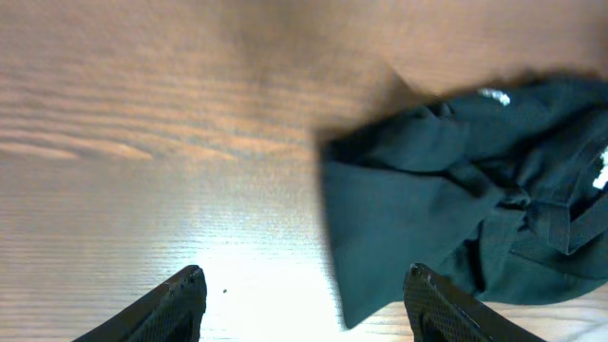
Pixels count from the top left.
Pixel 153,231 lies at roughly 272 mm from the camera.
Looking through the camera, pixel 343,204 is about 295 mm away.
Pixel 256,284 has a depth from the camera of 287 mm.
Pixel 535,257 lies at roughly 321 mm from the camera.
Taking depth into account, pixel 213,211 and pixel 535,257 are 332 mm apart.
Pixel 371,283 and pixel 343,204 sit about 82 mm from each other.
